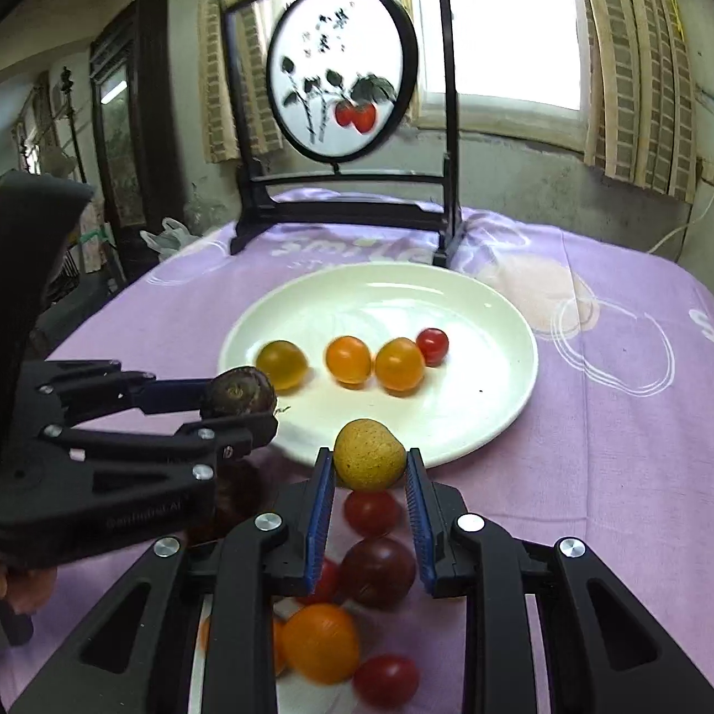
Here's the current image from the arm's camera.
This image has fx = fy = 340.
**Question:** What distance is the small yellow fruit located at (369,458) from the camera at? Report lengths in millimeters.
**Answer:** 110 millimeters

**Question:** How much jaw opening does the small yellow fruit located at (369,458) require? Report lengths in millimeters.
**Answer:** 24 millimeters

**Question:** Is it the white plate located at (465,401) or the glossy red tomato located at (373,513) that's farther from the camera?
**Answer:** The white plate

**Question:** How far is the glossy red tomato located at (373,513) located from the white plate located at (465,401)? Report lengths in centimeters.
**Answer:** 11.3 centimeters

